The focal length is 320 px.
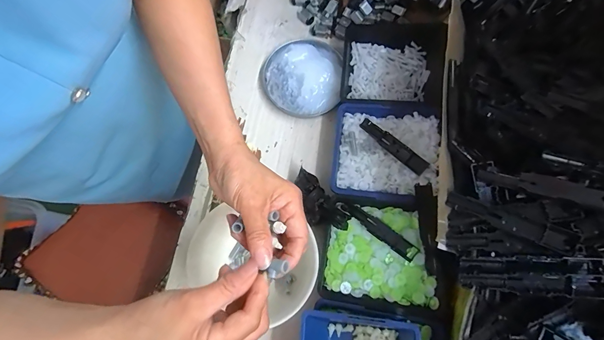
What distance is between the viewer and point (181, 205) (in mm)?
748

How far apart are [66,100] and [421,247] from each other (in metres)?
0.415

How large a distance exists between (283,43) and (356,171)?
0.277m

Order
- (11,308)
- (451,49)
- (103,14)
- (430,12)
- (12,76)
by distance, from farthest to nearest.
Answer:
(430,12) → (451,49) → (11,308) → (103,14) → (12,76)

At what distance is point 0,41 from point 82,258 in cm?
70.4

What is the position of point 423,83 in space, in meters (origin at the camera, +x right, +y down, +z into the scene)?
(0.207, -0.148, 0.546)

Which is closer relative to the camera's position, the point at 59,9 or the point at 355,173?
the point at 59,9

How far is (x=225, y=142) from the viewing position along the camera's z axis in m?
0.277

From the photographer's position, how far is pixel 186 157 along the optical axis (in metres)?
0.607

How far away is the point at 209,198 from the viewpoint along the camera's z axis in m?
0.497

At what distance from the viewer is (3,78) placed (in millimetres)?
190

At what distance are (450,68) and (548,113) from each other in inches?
4.70

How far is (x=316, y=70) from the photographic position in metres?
0.548

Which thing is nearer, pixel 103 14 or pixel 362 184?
pixel 103 14

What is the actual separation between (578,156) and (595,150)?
1.7cm

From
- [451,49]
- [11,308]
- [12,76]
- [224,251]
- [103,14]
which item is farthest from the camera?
[224,251]

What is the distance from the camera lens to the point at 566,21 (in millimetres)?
485

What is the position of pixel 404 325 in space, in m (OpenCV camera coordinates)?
(0.119, 0.180, 0.369)

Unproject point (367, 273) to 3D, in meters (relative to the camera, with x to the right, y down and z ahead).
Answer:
(0.090, 0.143, 0.440)

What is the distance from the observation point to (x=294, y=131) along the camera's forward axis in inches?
21.66

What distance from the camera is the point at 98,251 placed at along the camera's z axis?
74.9cm

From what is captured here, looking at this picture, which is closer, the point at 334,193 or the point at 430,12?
the point at 334,193

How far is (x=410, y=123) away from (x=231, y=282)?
1.204 ft
